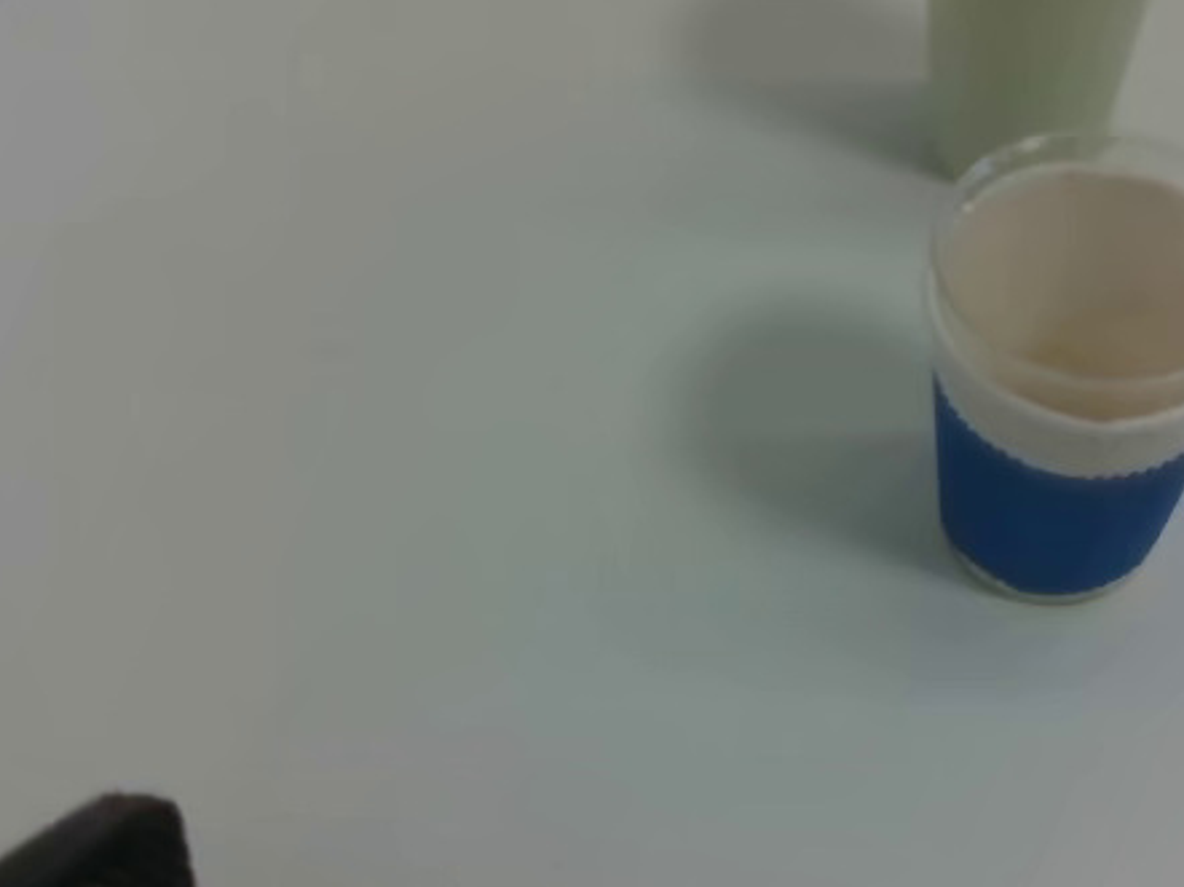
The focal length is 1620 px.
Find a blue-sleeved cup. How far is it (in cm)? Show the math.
Position in the image: (1104, 269)
Endpoints: (961, 558), (1167, 145)
Apparent span = √((1167 - 961)² + (558 - 145)²) = 462 px
Real span ≈ 11.1 cm
Distance = focal length · real span / apparent span = 1620 · 11.1 / 462 = 38.9 cm
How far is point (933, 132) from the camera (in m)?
0.505
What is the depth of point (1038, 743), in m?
0.390
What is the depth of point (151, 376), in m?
0.461
